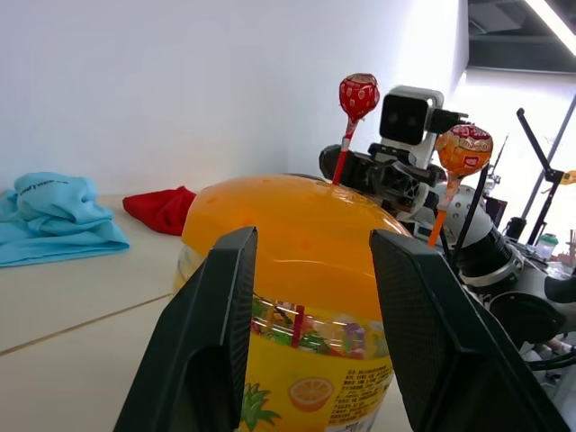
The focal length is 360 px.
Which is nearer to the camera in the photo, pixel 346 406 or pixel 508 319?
pixel 346 406

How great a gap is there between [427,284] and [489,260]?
0.359 meters

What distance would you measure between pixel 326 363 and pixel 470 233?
0.279 metres

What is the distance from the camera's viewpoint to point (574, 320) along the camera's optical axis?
0.353 m

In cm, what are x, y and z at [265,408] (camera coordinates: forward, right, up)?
(16.0, -1.0, -8.7)

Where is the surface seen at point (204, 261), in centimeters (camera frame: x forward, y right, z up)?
(7.6, -1.8, -0.9)

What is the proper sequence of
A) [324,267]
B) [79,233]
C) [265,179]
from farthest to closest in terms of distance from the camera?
[79,233] > [265,179] > [324,267]

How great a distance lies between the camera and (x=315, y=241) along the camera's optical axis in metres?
0.150

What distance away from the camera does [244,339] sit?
7.2cm

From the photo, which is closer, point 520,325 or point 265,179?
point 265,179

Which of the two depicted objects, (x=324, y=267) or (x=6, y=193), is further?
(x=6, y=193)

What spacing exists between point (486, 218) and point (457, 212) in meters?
0.037

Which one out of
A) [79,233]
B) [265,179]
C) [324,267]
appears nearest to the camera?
[324,267]

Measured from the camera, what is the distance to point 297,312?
147 mm

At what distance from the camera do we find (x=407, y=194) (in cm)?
26.4

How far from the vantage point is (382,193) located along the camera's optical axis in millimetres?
267

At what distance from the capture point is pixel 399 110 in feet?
1.003

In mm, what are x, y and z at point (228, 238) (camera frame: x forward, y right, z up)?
(95, -16, -6)

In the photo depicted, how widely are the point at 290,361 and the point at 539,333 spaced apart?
33.8cm

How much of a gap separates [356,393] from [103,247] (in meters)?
0.434

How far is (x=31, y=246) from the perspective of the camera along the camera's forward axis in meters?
0.426

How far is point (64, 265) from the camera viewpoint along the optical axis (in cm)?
42.2

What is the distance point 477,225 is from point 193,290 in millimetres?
365
